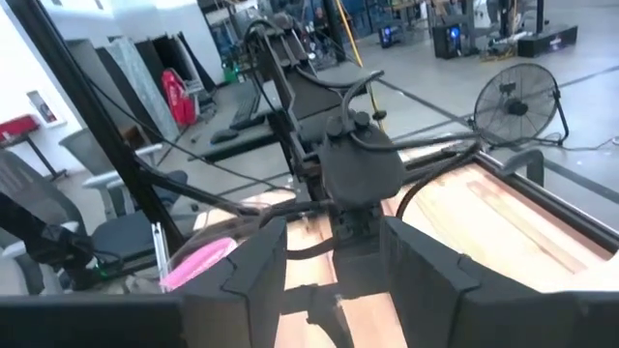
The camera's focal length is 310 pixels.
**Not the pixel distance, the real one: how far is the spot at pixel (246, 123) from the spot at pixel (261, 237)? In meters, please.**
1.26

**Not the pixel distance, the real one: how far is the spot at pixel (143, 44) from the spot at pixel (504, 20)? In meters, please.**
5.43

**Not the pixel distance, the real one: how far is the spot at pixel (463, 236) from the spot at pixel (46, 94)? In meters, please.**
6.18

